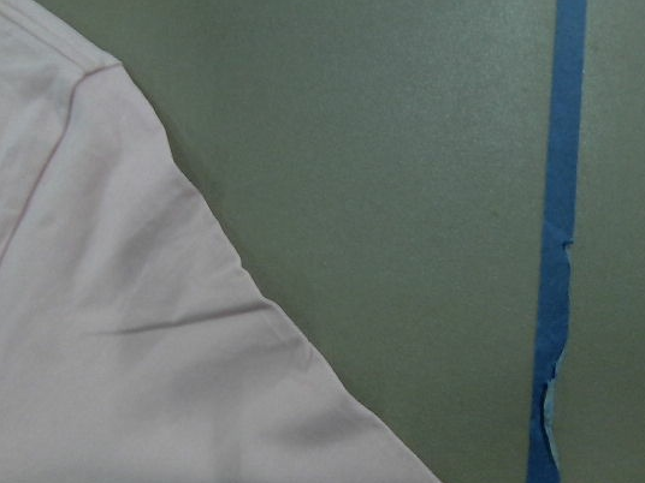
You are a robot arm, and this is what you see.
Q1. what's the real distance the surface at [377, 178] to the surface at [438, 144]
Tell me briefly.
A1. The real-world distance between the surface at [377, 178] and the surface at [438, 144] is approximately 0.9 inches.

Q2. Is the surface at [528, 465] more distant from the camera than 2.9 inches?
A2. Yep.

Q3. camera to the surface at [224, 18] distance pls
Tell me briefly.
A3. The distance between the lens and the surface at [224, 18] is 7.9 inches.

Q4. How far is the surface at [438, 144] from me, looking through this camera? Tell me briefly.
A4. The surface at [438, 144] is at a depth of 7.4 inches.

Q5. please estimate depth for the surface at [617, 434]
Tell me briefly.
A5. In this image, the depth of the surface at [617, 434] is roughly 6.7 inches.

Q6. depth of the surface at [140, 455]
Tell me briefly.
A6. Looking through the camera, the surface at [140, 455] is about 7.4 inches away.

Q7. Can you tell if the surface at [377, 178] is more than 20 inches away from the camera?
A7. Nope.

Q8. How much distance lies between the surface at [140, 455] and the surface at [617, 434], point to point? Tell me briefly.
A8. The 3D distance between the surface at [140, 455] and the surface at [617, 434] comes to 6.0 inches.

